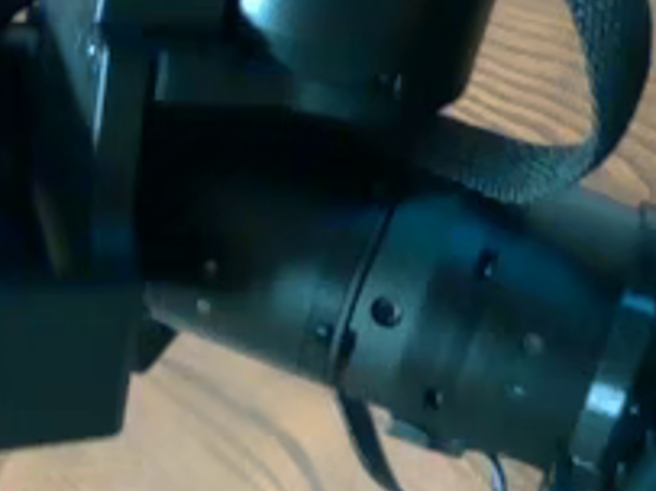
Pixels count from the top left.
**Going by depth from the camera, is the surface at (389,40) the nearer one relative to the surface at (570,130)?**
yes

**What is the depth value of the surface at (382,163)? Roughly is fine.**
19 centimetres

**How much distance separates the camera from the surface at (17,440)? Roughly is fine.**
18 centimetres

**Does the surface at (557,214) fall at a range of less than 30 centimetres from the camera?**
yes

